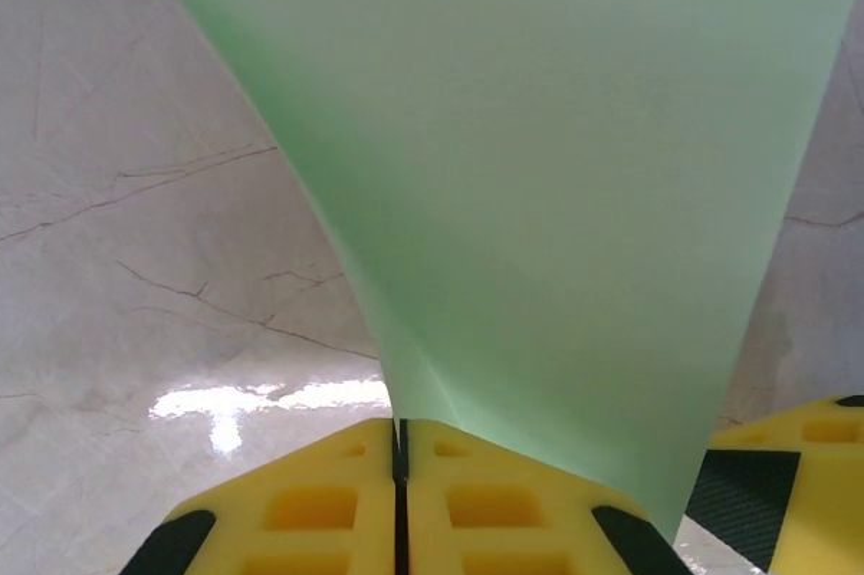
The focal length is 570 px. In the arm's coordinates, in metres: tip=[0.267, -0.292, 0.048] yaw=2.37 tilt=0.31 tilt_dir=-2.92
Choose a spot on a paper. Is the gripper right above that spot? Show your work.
Paper: pixel (542, 127)
Going straight down, the gripper lands at: (374, 371)
Gap right in the image ≈ 0.035 m
Gap up in the image ≈ 0.052 m
Image right, in the arm's axes = (cos(yaw), sin(yaw)) = (cos(2.37), sin(2.37)) = (-0.717, 0.697)
Image up, in the arm's axes = (-sin(yaw), cos(yaw)) = (-0.697, -0.717)
Move = gap right × image right + gap up × image up = 0.035 × (-0.717, 0.697) + 0.052 × (-0.697, -0.717) = (-0.061, -0.013) m
Target = tip + move = (0.267, -0.292) + (-0.061, -0.013) = (0.206, -0.305) m
Length of the move = √((-0.061)² + (-0.013)²) = 0.062 m
Lined up (within 0.02 m)? 0.062 ≥ 0.02, so no
